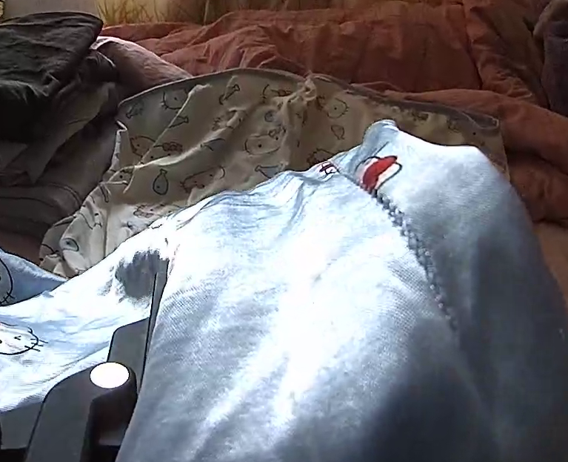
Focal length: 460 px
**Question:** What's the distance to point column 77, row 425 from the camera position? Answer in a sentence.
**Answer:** Point column 77, row 425 is at a depth of 6.4 centimeters.

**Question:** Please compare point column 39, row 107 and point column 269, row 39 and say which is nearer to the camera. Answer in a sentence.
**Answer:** Checking point column 39, row 107 against point column 269, row 39, the one with less depth is point column 39, row 107.

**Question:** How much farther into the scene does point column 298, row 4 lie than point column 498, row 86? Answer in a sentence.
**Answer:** In this image, point column 298, row 4 is behind point column 498, row 86 by roughly 51.7 centimeters.

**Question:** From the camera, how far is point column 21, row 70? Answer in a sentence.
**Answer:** The distance from the camera to point column 21, row 70 is 42.4 centimeters.

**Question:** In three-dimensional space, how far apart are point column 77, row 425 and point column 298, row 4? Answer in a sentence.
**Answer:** Between point column 77, row 425 and point column 298, row 4, the distance is 137.0 centimeters.

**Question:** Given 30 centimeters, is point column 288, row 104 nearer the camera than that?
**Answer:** no

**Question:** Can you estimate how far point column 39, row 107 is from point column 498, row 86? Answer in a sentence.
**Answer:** A straight line from point column 498, row 86 to point column 39, row 107 would be 72.6 centimeters long.

